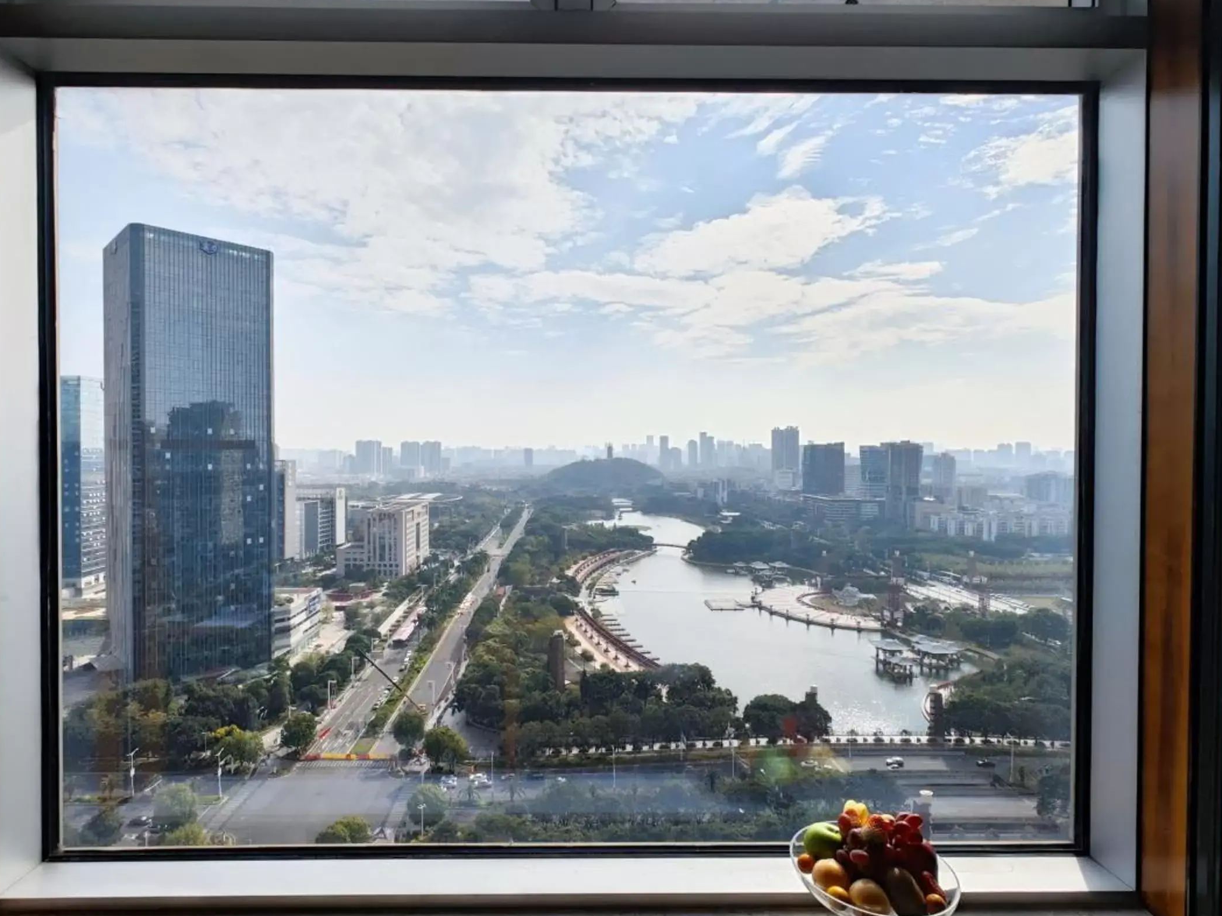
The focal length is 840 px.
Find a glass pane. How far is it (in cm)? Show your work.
Position in the image: (566, 465)
Endpoints: (63, 471), (1069, 451)
Span in pixels = √((1069 - 63)² + (471 - 451)²) = 1006 px
True span ≈ 157.5 cm
Depth = focal length × true span / span in pixels = 840 × 157.5 / 1006 = 131.5 cm
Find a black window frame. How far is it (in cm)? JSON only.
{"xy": [496, 854], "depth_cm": 131.8}
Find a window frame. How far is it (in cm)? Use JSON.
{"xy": [557, 55], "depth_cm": 122.1}
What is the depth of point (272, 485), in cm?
131.3
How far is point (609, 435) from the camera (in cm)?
132.8
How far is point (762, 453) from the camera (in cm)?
131.8
